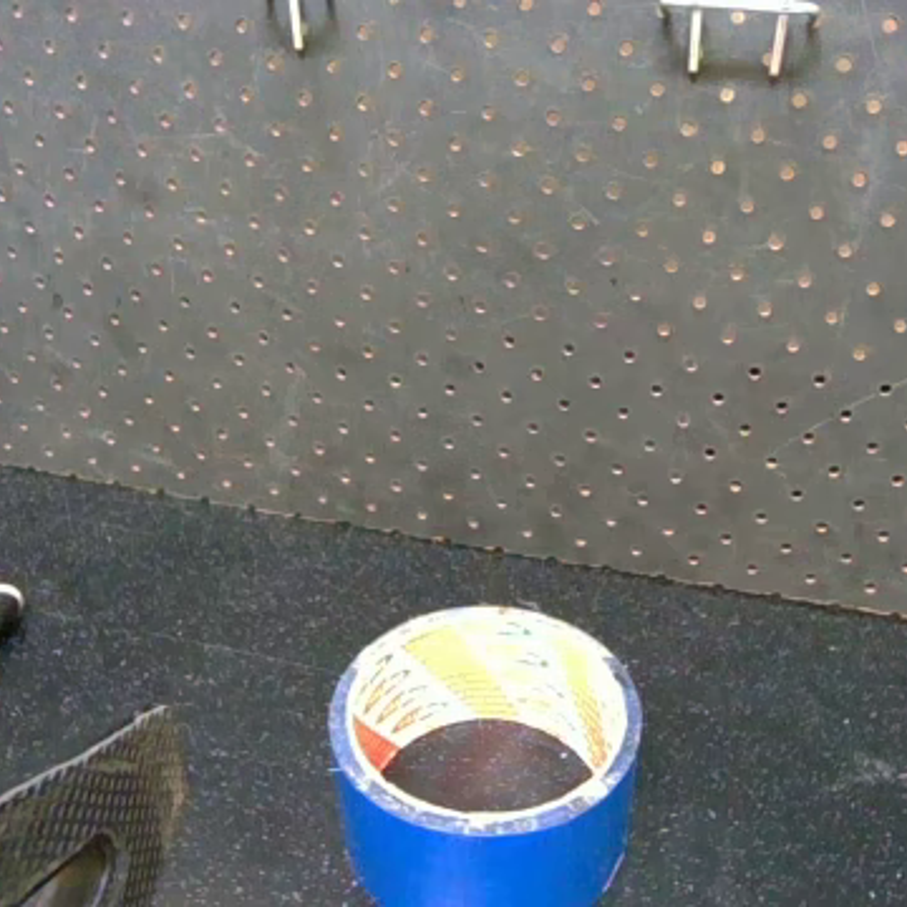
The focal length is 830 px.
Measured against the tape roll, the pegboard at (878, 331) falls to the right in the image.
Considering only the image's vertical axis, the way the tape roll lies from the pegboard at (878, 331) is down.
